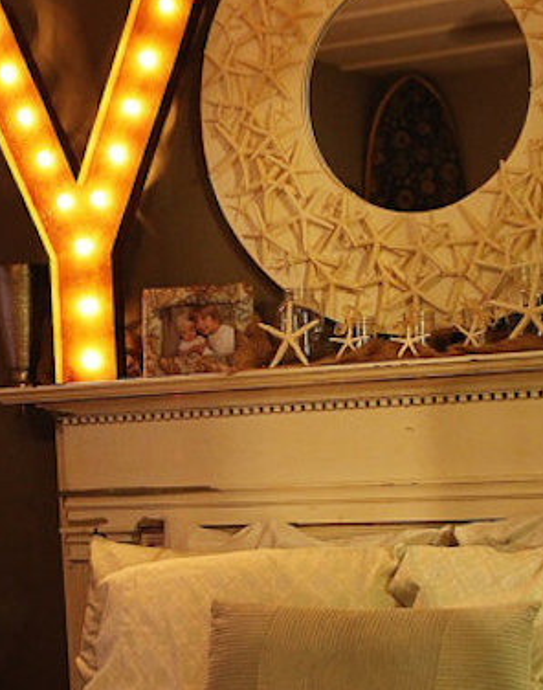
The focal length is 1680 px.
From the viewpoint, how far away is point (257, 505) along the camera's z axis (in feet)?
12.4

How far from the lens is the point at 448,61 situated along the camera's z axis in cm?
364

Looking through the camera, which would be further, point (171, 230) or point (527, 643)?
point (171, 230)

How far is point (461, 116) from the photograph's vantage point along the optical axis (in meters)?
3.62

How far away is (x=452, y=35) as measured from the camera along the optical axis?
3647mm

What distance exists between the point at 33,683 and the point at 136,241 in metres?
1.15

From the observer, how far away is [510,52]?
359 cm

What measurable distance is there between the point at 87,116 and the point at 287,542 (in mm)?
1225

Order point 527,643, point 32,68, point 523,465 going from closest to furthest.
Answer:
point 527,643, point 523,465, point 32,68

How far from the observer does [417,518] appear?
3591 mm

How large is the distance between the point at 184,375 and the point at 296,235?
1.32ft

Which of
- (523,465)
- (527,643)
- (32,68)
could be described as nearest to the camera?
(527,643)

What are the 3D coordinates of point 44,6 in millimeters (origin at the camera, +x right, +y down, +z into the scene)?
(-564, -842, 4190)

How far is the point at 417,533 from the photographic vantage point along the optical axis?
3.47 meters

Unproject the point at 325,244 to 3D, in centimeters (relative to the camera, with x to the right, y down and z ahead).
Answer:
(12, -22, 377)

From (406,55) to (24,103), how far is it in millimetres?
982

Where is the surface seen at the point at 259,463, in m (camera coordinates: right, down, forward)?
(-0.03, 0.27, 3.79)

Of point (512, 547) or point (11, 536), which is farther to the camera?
point (11, 536)

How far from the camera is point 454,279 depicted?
11.9ft

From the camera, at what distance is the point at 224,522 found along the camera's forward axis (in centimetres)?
383

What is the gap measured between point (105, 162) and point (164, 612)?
1193 mm

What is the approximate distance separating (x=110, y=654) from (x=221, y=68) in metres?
1.39
